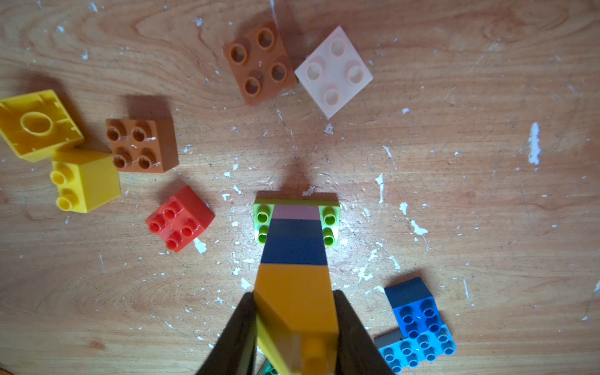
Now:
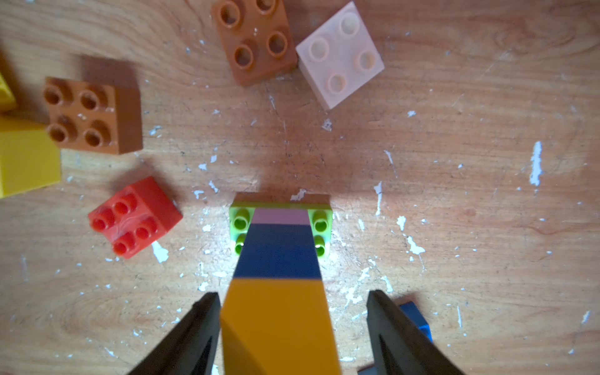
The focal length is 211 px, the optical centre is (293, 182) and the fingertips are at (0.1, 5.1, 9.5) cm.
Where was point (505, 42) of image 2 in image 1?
[493, 33]
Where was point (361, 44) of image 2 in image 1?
[350, 62]
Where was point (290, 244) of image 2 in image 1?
[303, 237]
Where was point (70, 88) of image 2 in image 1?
[124, 126]
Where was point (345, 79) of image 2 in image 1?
[338, 93]
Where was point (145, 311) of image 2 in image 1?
[192, 292]
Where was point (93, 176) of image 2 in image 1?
[143, 189]
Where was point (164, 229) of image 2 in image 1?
[202, 227]
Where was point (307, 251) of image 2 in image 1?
[317, 242]
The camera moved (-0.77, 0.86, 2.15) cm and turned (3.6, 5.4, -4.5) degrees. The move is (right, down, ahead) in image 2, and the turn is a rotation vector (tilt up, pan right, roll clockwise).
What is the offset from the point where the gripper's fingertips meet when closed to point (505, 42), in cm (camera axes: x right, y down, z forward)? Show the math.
Same point in image 1: (493, 33)
Lens distortion: small
Without the rotation = (493, 33) rotated by (-3.6, -5.4, 4.5) degrees = (461, 76)
Parallax in x = 461 - 505 = -44 px
Pixels from centre = 461 - 293 = 168 px
Depth = (focal length * move right - pixels from centre * move ahead) / parallax = (211 * (-0.77) - 168 * 2.15) / (-44) = (-162.47 - 361.2) / (-44) = -523.67 / (-44) = 11.9 cm
Right of the camera: about 12.1 cm
Down from the camera: about -7.4 cm
From the fingertips = (right, down, depth) - fingertips = (12.1, -7.4, 11.9) - (0.1, 5.1, 9.5) = (12.0, -12.5, 2.4) cm
If I closed now, would that point be between the fingertips? no
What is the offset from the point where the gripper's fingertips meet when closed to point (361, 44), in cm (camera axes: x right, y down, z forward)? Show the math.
Same point in image 1: (350, 62)
Lens distortion: small
Without the rotation = (350, 62) rotated by (-3.6, -5.4, 4.5) degrees = (336, 85)
Parallax in y = 85 - 44 = 41 px
Pixels from centre = 85 - 182 = -97 px
Depth = (focal length * move down - pixels from centre * move ahead) / parallax = (211 * 0.86 - (-97) * 2.15) / 41 = (181.46 - (-208.55)) / 41 = 390.01 / 41 = 9.5 cm
Right of the camera: about 3.1 cm
Down from the camera: about -5.8 cm
From the fingertips = (right, down, depth) - fingertips = (3.1, -5.8, 9.5) - (0.1, 5.1, 9.5) = (3.0, -10.9, 0.0) cm
If I closed now, would that point be between the fingertips? no
